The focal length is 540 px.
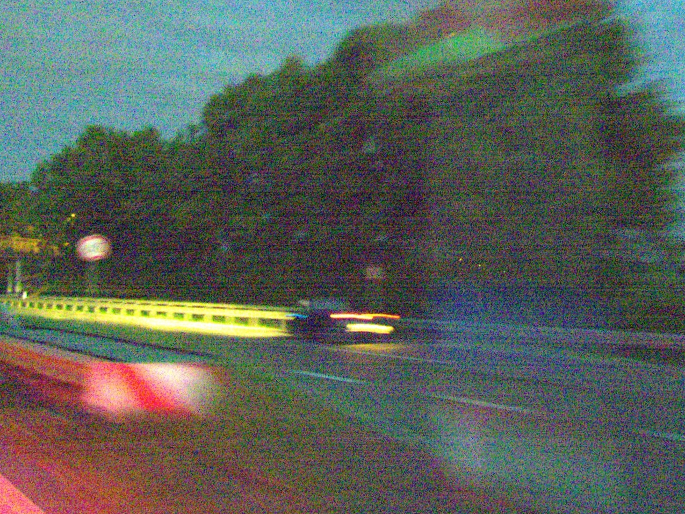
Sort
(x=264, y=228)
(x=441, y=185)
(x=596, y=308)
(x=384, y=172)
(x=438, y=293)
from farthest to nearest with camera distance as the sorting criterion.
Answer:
(x=264, y=228) → (x=384, y=172) → (x=438, y=293) → (x=441, y=185) → (x=596, y=308)

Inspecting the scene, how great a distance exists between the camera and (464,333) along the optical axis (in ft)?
55.2

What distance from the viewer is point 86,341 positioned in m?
7.09

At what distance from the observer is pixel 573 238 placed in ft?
55.1

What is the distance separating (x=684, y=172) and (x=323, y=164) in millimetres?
13629

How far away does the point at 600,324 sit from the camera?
650 inches

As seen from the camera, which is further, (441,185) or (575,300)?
(441,185)

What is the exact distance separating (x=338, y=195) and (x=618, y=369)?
55.3 feet

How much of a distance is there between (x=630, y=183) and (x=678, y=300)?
4638 millimetres

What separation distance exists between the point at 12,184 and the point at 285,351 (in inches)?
2722

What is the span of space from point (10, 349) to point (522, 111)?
7477 millimetres

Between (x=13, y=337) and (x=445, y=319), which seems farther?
(x=445, y=319)

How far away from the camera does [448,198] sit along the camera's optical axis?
18024mm

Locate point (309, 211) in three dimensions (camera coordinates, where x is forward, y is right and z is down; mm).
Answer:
(27919, -1621, -2259)

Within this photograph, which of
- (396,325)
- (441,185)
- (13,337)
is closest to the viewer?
(13,337)

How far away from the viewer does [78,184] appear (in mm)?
43961

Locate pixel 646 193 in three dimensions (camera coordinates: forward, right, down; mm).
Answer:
(16731, 9946, -2029)

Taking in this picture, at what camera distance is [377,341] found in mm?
14719

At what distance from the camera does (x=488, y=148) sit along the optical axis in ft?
7.74

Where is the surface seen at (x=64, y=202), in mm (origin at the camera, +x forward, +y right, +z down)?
(42869, -20751, -3958)

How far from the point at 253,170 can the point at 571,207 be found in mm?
18785

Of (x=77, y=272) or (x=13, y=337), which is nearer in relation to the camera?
(x=13, y=337)

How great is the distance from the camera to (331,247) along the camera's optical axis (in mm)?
27802
